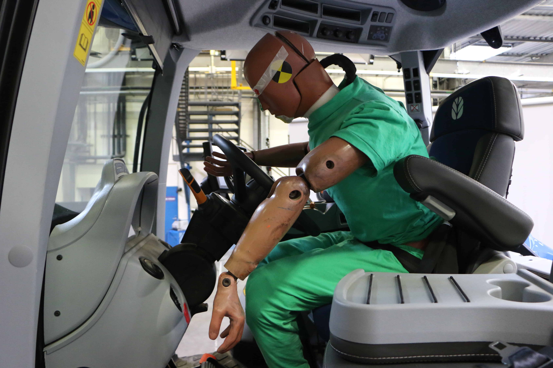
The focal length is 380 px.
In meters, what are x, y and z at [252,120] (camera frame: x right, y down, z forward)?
(-0.62, -1.66, 9.88)

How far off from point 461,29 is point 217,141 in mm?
1183

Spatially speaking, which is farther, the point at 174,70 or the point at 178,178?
the point at 178,178

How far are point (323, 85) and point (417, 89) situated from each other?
140cm

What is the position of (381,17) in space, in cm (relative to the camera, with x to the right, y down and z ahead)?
(46, -73, 165)

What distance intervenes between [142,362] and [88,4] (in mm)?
770

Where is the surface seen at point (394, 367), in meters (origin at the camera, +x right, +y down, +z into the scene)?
(0.22, 0.34, 0.71)

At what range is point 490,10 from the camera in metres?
1.45

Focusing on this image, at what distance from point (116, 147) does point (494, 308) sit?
7.33ft

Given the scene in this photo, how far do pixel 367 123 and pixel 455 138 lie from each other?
20.5 inches

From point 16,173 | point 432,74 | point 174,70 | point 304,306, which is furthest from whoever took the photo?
point 432,74

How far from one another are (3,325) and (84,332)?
159 millimetres

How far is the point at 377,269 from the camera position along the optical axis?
3.52 ft

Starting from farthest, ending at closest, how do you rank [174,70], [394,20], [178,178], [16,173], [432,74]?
[178,178] > [432,74] > [174,70] > [394,20] > [16,173]

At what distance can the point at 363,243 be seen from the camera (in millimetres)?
1214

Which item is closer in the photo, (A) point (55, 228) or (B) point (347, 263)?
(A) point (55, 228)

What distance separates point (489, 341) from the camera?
0.69 metres

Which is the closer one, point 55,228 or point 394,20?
point 55,228

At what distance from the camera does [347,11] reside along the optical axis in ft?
5.37

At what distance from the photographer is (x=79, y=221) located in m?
0.85

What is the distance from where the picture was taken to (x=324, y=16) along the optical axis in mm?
1606

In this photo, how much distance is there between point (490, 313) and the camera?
0.69 meters

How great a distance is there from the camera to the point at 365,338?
0.70 m
